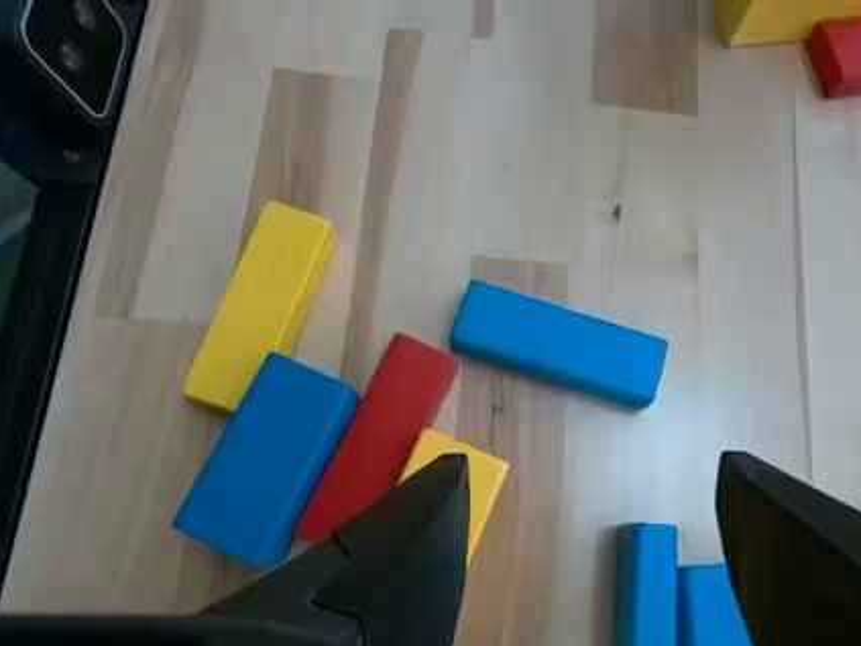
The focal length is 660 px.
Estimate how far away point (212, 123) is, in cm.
25.7
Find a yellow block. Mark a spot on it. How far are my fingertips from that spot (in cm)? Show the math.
Where the fingertips would meet: at (593, 481), depth ≈ 10.9 cm
Yellow block: at (271, 288), depth ≈ 22.6 cm
Ahead = object depth − fingertip depth = 22.6 − 10.9 = 11.7 cm
Right of the fingertips ≈ -9.9 cm
Down from the fingertips ≈ -4.6 cm
Straight-line distance = √(ahead² + right² + down²) = √(11.7² + (-9.9)² + (-4.6)²) = 16.0 cm
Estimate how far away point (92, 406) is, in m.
0.23
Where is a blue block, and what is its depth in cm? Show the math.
Pixel: (515, 333)
Opposite edges: (459, 314), (661, 377)
Span in pixels = √((661 − 459)² + (377 − 314)²) = 212 px
Real span ≈ 7.4 cm
Depth = focal length × real span ÷ span in pixels = 660 × 7.4 ÷ 212 = 23.0 cm
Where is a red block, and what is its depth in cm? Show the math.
Pixel: (412, 380)
Opposite edges: (346, 432), (405, 461)
Span in pixels = √((405 − 346)² + (461 − 432)²) = 66 px
Real span ≈ 2.1 cm
Depth = focal length × real span ÷ span in pixels = 660 × 2.1 ÷ 66 = 21.0 cm
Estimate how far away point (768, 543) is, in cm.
8.8
